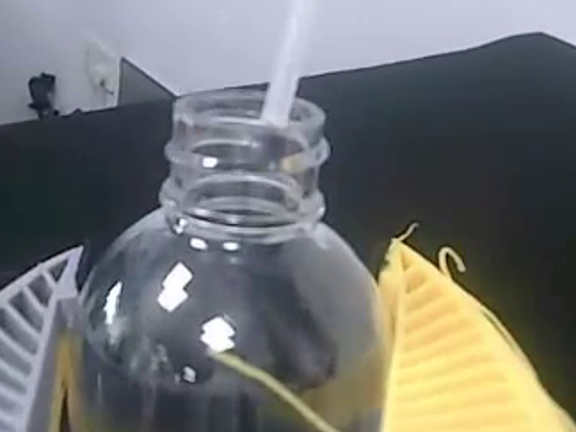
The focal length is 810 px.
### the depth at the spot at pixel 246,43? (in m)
1.224m

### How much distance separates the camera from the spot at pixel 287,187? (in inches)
4.4in

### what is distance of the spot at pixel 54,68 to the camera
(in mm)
1781mm

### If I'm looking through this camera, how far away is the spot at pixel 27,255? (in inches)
16.9in

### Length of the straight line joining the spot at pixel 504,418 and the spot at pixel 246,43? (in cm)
116.6cm

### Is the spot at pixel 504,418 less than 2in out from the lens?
no

